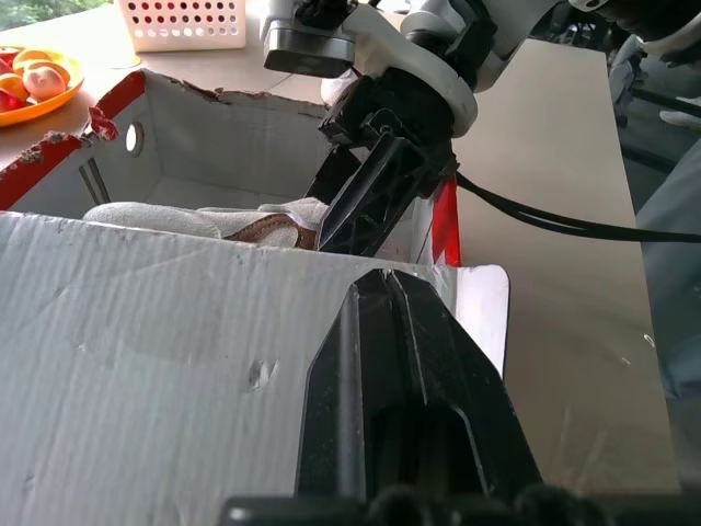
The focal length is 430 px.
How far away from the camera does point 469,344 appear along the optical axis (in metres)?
0.07

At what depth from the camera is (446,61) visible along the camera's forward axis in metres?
0.18

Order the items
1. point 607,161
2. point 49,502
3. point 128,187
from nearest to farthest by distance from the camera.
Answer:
1. point 49,502
2. point 128,187
3. point 607,161

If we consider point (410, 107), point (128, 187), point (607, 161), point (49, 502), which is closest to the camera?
point (49, 502)

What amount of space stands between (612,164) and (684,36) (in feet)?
0.54

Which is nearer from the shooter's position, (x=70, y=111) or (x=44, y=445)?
(x=44, y=445)

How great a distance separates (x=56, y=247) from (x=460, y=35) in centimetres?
17.3

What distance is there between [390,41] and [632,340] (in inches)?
8.05

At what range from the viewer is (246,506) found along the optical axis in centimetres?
6.2

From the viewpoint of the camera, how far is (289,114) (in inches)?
10.38

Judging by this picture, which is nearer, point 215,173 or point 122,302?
point 122,302

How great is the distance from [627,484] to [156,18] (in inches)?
23.24

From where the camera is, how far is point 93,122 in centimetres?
22.4

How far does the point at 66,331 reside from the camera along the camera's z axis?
107 millimetres

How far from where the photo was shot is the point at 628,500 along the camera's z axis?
0.07 meters

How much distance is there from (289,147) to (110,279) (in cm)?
18.3

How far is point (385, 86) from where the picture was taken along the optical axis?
17.8cm

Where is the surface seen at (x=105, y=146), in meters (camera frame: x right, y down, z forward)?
(-0.134, -0.065, 0.235)

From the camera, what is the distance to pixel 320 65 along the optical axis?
17.1 centimetres

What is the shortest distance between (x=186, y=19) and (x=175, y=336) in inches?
20.44

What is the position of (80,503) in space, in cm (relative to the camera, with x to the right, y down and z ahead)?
(-5.9, 5.3, 9.4)

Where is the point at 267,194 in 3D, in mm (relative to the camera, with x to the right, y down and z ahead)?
(-56, -48, 296)

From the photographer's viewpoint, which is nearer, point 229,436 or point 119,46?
point 229,436
